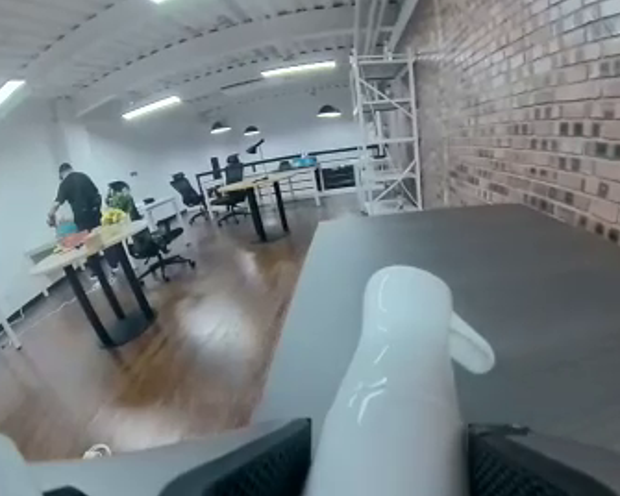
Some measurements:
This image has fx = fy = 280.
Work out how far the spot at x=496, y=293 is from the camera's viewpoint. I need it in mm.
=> About 401 millimetres
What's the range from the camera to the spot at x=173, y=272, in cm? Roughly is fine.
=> About 340 centimetres
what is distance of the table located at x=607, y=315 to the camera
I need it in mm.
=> About 263 millimetres
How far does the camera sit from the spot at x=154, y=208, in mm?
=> About 3961 millimetres
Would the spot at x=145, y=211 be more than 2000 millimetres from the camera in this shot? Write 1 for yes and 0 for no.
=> 1
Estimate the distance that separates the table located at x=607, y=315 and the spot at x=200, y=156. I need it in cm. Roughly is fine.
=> About 664 centimetres
